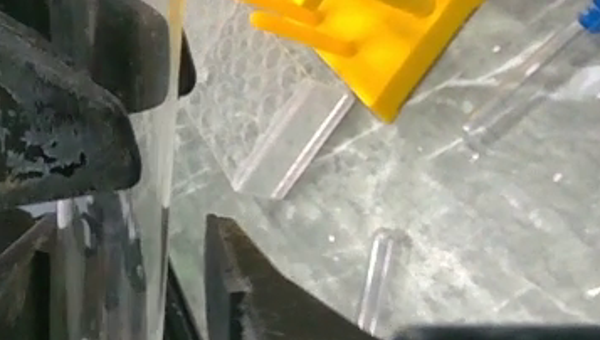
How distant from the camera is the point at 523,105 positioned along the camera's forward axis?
1.102ft

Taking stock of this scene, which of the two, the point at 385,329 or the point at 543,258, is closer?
the point at 543,258

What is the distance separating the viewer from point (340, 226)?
0.39 meters

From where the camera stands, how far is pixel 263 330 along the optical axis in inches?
3.40

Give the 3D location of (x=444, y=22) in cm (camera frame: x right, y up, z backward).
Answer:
(6.6, 6.9, -35.6)

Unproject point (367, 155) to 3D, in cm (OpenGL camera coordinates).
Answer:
(3.3, 0.8, -39.0)

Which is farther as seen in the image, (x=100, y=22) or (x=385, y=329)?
(x=385, y=329)

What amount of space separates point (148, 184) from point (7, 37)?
0.098ft

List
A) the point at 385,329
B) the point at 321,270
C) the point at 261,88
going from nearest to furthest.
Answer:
the point at 385,329, the point at 321,270, the point at 261,88

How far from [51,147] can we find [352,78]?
0.30 m

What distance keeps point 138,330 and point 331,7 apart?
0.30 m

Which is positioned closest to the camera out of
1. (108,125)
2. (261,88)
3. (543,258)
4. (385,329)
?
(108,125)

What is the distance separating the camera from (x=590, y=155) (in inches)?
12.33

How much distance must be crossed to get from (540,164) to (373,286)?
10.0 cm

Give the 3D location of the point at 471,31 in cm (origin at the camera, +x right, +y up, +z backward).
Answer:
(7.8, 6.5, -35.8)

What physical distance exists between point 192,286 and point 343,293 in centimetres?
12.5

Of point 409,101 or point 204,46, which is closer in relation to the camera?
point 409,101

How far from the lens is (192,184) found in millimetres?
487

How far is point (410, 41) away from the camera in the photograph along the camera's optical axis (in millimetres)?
362

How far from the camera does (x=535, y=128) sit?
1.084 feet

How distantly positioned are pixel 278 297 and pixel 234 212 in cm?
35.8

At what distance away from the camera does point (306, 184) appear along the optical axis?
41.5 centimetres

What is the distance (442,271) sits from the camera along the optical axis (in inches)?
13.80
